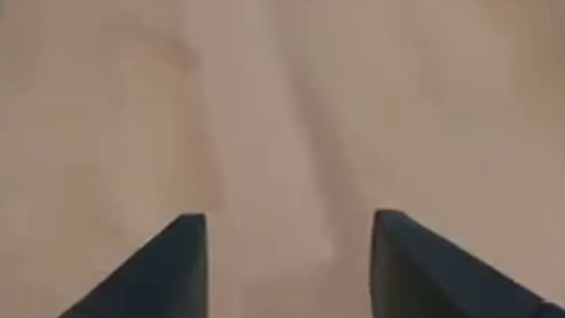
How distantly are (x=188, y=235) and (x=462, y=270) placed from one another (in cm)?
3.5

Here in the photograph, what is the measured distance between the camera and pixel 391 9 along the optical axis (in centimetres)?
38.0

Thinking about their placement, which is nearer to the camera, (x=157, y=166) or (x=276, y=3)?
(x=157, y=166)

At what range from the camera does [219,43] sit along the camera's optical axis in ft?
1.29

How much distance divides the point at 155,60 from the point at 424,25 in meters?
0.15

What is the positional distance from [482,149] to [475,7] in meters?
0.08

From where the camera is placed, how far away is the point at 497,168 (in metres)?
0.32

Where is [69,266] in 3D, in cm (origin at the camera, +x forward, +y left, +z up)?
(34.2, 10.3, -5.1)

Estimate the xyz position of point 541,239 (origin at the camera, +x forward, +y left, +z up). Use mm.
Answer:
(301, -104, -32)

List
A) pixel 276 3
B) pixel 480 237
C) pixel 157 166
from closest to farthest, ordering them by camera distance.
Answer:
1. pixel 480 237
2. pixel 157 166
3. pixel 276 3

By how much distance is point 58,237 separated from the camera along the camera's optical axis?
1.154 ft

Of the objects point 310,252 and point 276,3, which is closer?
point 310,252

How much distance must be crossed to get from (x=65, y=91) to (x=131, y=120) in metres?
0.05

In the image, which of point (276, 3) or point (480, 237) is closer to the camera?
point (480, 237)

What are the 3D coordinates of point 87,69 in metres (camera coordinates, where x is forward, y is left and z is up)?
(0.408, 0.114, 0.052)

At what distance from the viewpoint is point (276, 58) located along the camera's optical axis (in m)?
0.38

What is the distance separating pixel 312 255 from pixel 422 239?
0.732 ft

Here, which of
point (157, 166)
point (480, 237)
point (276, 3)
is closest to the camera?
point (480, 237)

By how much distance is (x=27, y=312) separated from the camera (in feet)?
1.09

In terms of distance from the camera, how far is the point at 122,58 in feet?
1.33

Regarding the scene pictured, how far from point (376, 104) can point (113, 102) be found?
14.3 cm

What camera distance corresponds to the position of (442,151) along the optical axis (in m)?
0.33

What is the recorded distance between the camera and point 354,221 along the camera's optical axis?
0.32m
